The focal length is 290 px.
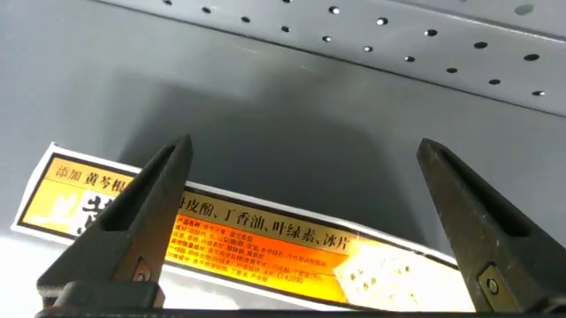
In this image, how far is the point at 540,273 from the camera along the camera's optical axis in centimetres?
6.9

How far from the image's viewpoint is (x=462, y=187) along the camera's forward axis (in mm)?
96

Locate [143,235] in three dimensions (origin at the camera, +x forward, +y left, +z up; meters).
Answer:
(0.082, 0.039, -0.021)

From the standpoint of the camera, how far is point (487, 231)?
0.08 meters

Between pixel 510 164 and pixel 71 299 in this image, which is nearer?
pixel 71 299

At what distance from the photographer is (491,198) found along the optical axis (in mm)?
91

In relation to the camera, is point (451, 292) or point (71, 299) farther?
point (451, 292)

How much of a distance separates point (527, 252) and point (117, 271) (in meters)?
0.10

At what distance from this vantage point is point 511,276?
2.90 inches

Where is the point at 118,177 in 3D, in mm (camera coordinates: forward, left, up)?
(133, 75, -8)

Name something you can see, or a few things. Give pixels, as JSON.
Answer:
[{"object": "orange box", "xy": [256, 238]}]

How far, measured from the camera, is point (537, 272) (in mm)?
69

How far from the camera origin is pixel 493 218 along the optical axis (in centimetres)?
8.8

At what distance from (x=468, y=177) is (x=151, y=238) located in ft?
0.34

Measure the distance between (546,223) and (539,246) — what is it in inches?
5.02

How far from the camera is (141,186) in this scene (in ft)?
0.31

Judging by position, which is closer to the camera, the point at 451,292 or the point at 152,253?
the point at 152,253
